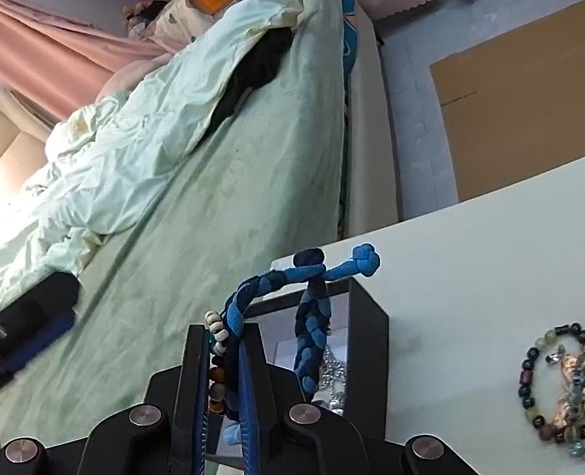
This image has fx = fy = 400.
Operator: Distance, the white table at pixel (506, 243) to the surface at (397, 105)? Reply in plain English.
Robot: My estimate is 1.051 m.
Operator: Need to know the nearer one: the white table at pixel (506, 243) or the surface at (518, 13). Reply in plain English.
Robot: The white table at pixel (506, 243) is in front.
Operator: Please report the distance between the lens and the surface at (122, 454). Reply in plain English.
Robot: 0.060 m, roughly.
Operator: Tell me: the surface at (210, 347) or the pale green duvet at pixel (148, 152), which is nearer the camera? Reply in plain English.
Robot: The surface at (210, 347) is in front.
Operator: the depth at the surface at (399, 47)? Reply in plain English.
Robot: It's about 1.385 m away.
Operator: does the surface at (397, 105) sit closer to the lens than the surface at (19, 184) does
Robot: yes
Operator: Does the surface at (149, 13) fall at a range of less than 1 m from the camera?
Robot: no
